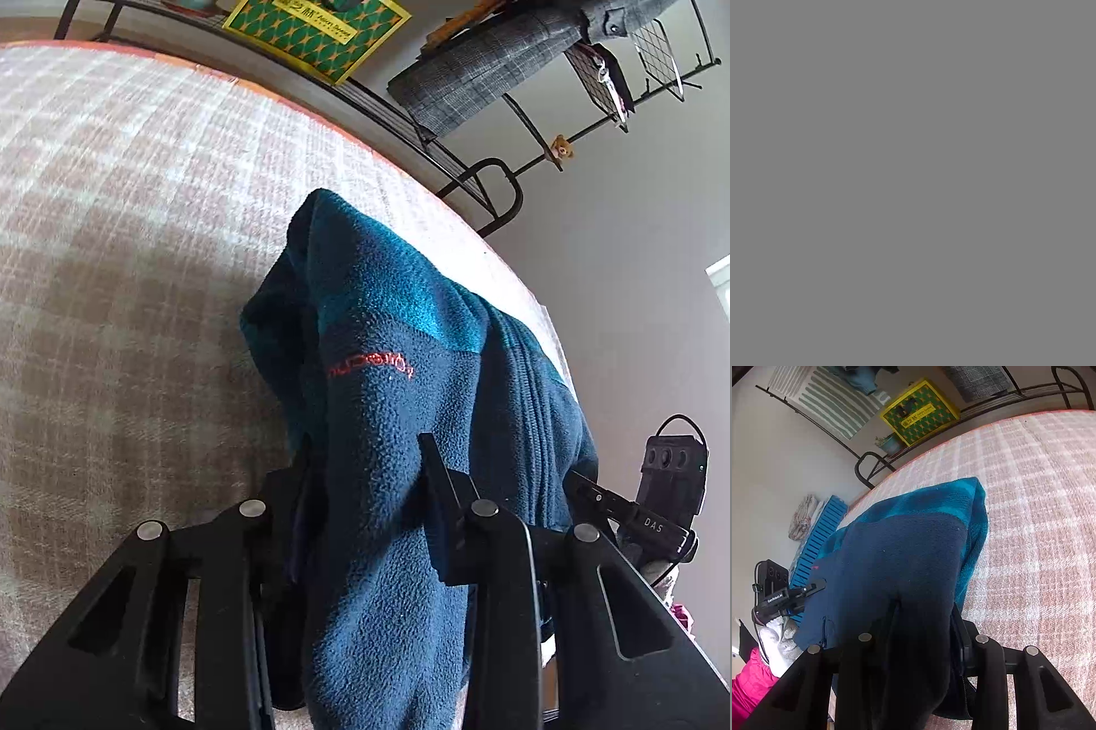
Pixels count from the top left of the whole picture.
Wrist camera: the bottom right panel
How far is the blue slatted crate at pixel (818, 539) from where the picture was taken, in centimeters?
181
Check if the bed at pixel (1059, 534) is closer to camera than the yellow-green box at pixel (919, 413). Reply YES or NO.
YES
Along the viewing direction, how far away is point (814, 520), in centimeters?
193
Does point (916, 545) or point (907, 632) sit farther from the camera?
point (916, 545)
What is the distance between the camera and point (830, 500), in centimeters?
198
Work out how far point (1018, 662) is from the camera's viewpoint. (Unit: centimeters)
6
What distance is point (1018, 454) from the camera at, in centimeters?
21
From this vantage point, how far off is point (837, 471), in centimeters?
164
